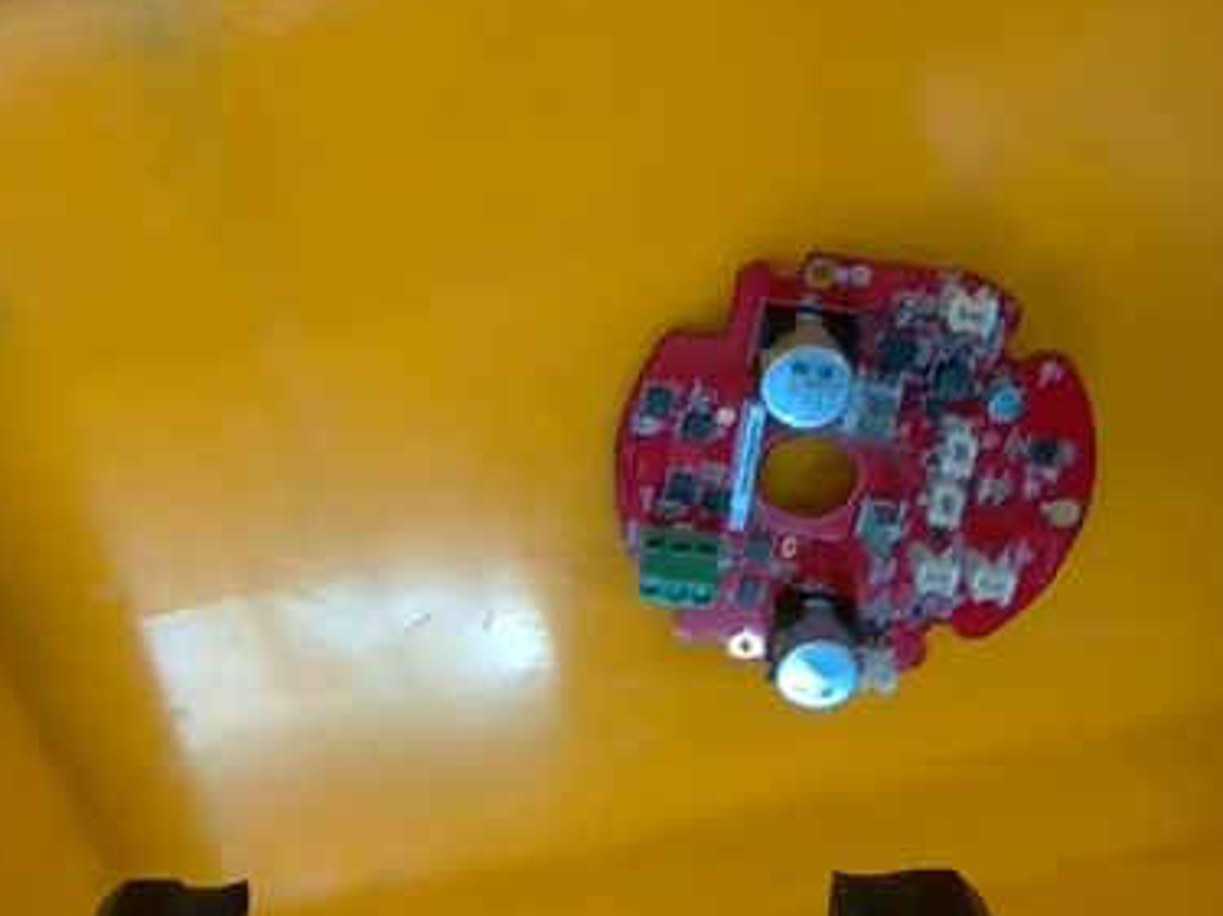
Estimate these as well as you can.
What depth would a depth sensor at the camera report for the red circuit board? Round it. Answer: around 10 inches
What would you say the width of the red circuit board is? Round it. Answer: around 4 inches
